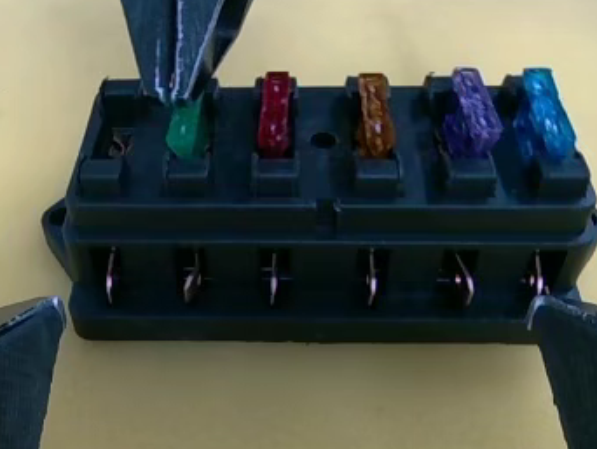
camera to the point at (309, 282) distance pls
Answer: About 12.7 cm.
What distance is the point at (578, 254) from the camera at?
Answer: About 12.6 cm.
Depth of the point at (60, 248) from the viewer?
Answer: About 13.1 cm.
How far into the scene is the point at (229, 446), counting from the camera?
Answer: About 11.4 cm.
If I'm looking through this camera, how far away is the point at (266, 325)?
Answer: About 12.7 cm.
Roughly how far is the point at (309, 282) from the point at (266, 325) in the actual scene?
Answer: About 1.2 cm.
